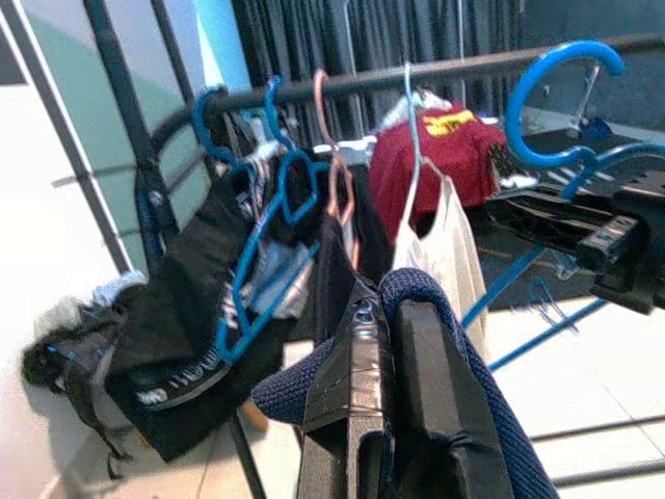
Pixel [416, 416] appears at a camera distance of 0.063 m.
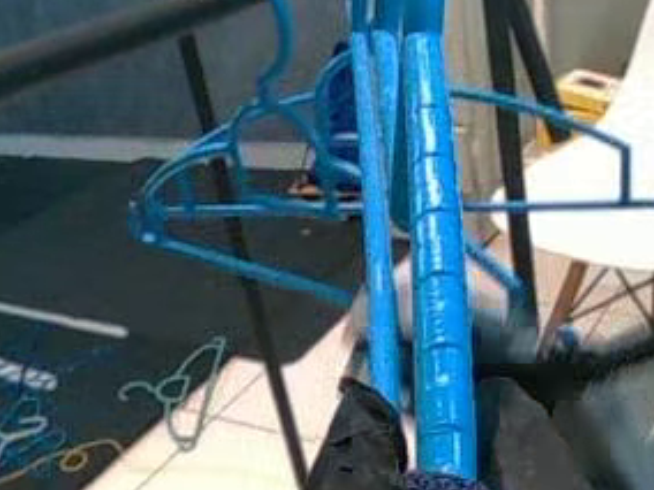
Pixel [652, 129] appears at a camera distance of 1.402 m.
